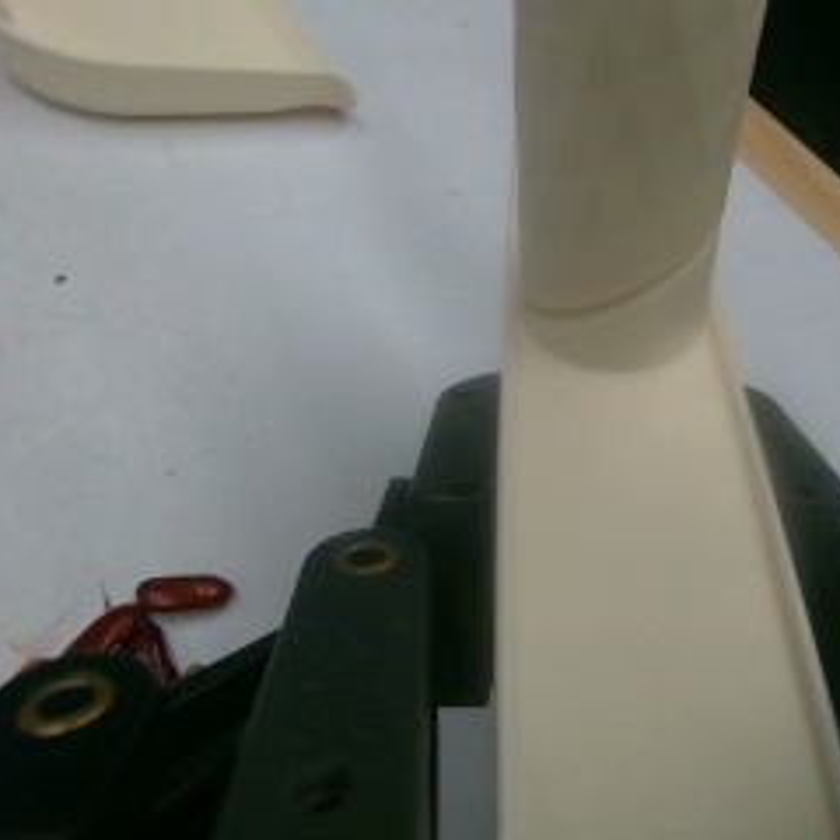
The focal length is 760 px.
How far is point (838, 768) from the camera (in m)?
0.062
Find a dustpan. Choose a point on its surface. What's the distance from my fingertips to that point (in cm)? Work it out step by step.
Where the fingertips would meet: at (598, 464), depth ~ 11.2 cm
Dustpan: at (208, 43), depth ~ 26.5 cm
Ahead = object depth - fingertip depth = 26.5 - 11.2 = 15.3 cm
Right of the fingertips ~ -12.4 cm
Down from the fingertips ~ -13.8 cm
Straight-line distance = sqrt(ahead**2 + right**2 + down**2) = sqrt(15.3**2 + (-12.4)**2 + (-13.8)**2) = 24.0 cm
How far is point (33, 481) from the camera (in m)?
0.152
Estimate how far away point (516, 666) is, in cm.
7.0
